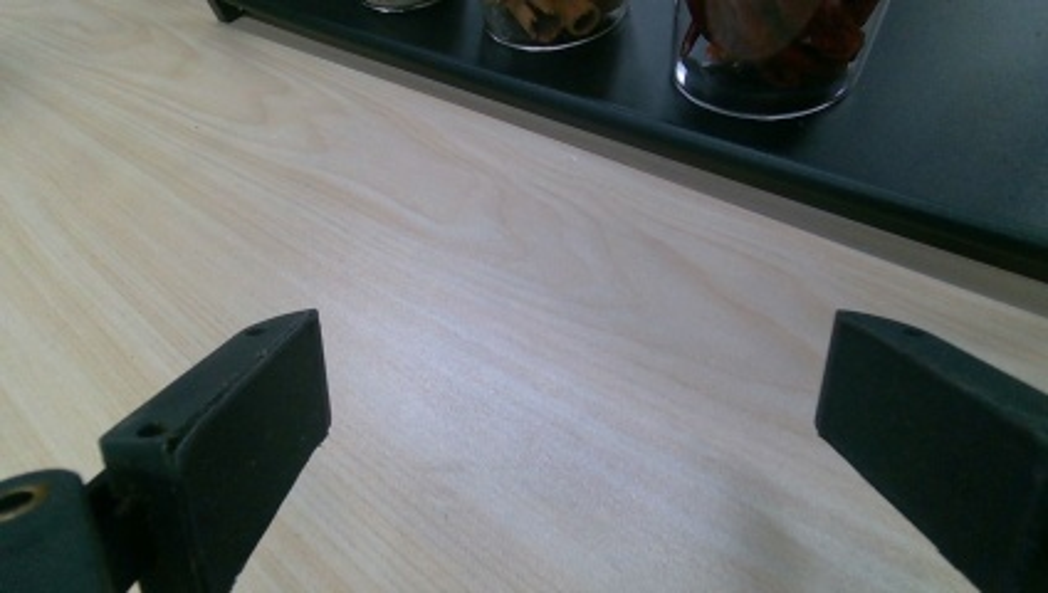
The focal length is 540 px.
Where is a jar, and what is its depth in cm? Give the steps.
Location: (769, 55)
Opposite edges: (676, 59), (863, 59)
Span in the image = 863 − 676 = 187 px
Real span ≈ 5.9 cm
Distance = focal length × real span ÷ span in the image = 540 × 5.9 ÷ 187 = 17.0 cm
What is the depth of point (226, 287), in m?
0.178
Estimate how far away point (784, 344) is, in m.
0.141
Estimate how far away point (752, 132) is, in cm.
17.7
